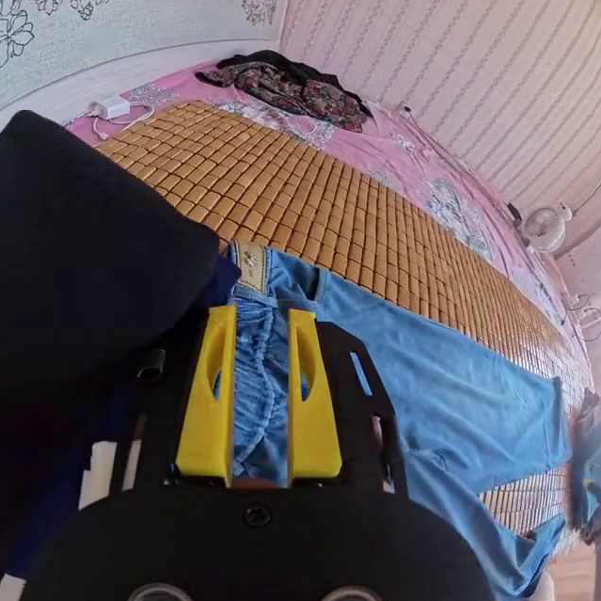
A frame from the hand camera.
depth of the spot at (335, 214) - 45.5 cm
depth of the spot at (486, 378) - 42.8 cm
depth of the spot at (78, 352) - 8.5 cm
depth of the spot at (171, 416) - 6.6 cm
